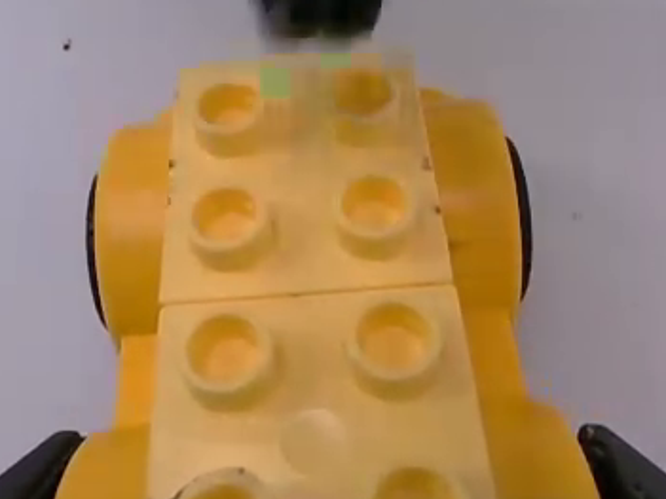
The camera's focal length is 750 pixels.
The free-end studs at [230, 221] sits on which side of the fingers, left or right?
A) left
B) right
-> A
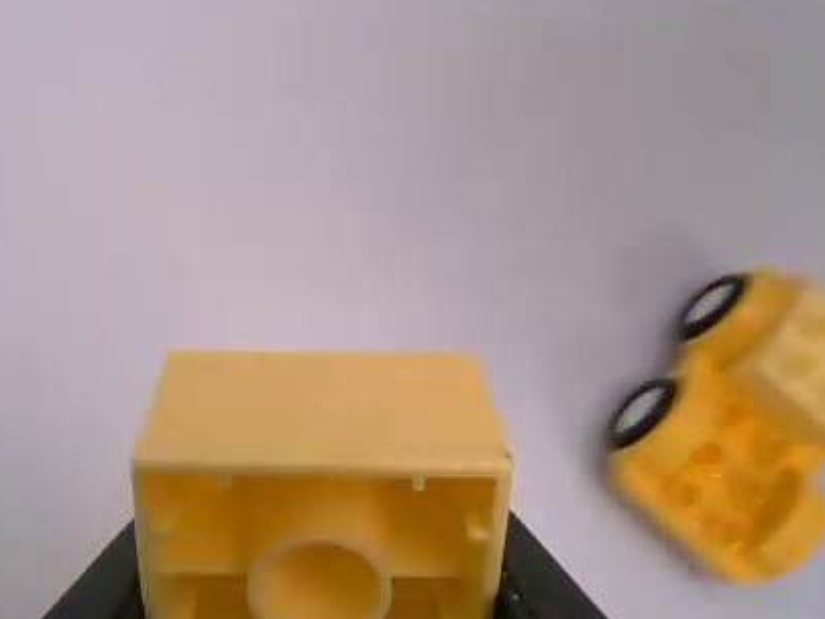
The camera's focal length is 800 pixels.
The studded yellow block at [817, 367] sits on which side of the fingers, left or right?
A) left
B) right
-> B
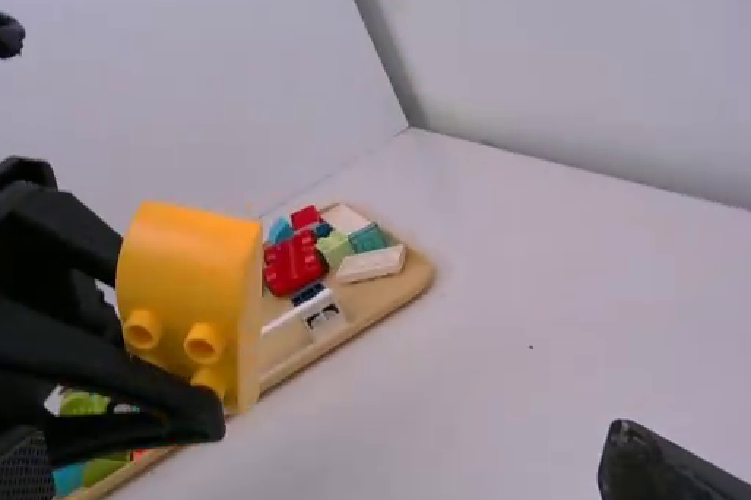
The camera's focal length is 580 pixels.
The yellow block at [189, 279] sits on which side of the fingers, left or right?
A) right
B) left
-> B
